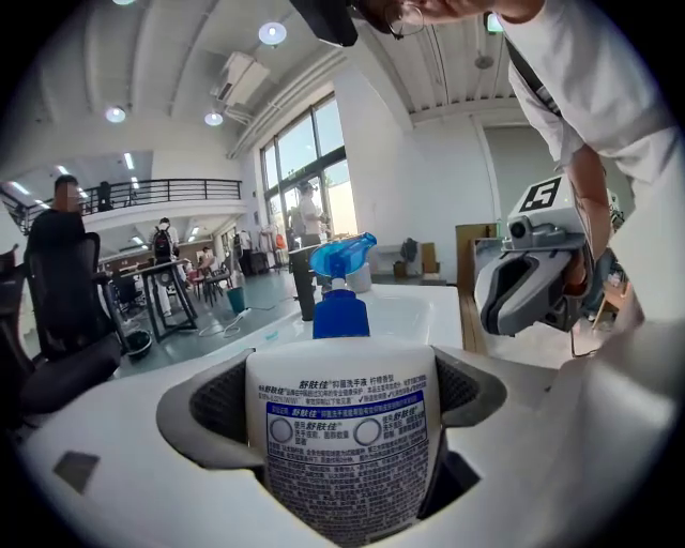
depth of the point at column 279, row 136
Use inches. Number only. 167.5
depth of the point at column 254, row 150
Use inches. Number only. 179.0
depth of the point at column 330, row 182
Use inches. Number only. 143.6
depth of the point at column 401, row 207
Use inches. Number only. 100.1
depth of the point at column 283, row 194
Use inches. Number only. 182.1
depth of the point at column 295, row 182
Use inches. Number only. 167.1
